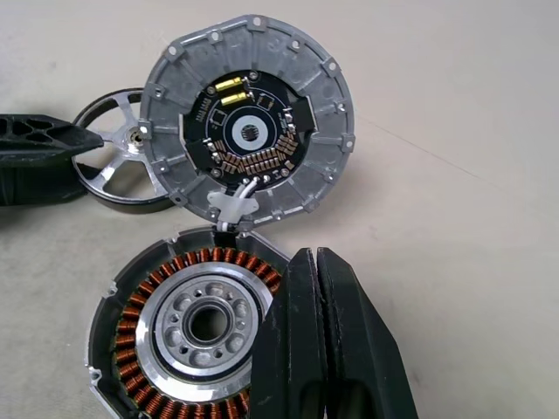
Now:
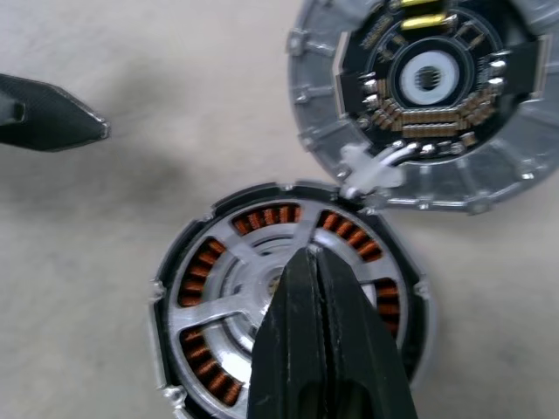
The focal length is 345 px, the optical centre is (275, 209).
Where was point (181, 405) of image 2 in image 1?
out of view
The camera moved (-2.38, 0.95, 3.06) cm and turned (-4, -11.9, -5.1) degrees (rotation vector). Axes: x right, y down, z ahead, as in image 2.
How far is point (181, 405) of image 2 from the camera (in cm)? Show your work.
In image 1: out of view, so can't triangulate
Depth by eye: about 10.6 cm
